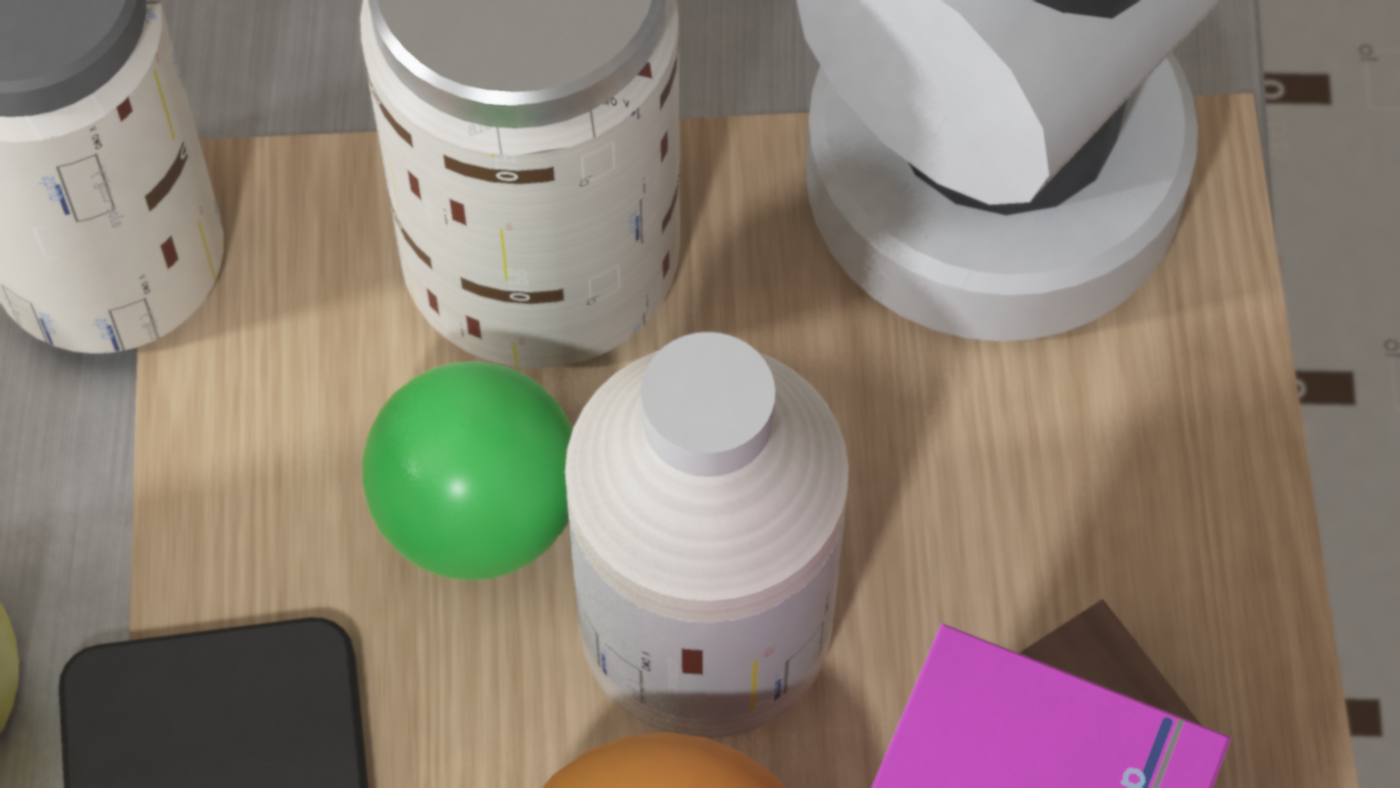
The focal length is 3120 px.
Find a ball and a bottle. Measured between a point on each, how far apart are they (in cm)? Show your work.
Ball: pixel (469, 470), depth ≈ 77.9 cm
Bottle: pixel (706, 535), depth ≈ 71.3 cm
Difference across the image ≈ 6.1 cm
Depth difference = 77.9 - 71.3 = 6.6 cm
Straight-line distance = √(difference across the image² + depth difference²) = √(6.1² + 6.6²) = 9.0 cm
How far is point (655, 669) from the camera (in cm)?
76.7
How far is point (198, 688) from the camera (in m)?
0.803
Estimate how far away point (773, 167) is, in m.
0.880
